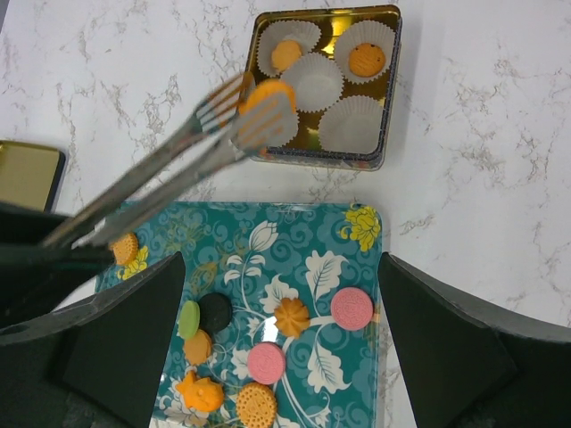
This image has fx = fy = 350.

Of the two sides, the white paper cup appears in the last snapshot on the right.
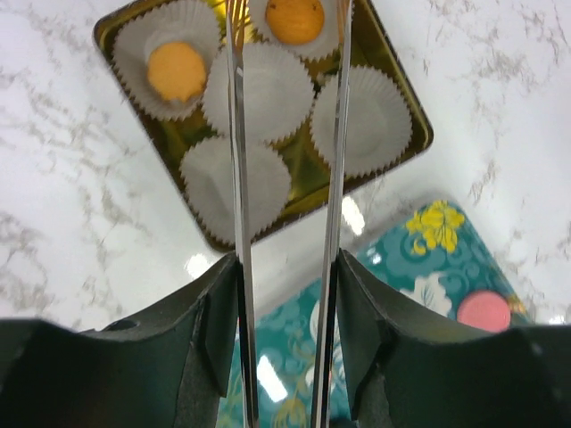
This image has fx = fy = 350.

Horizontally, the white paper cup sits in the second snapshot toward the left.
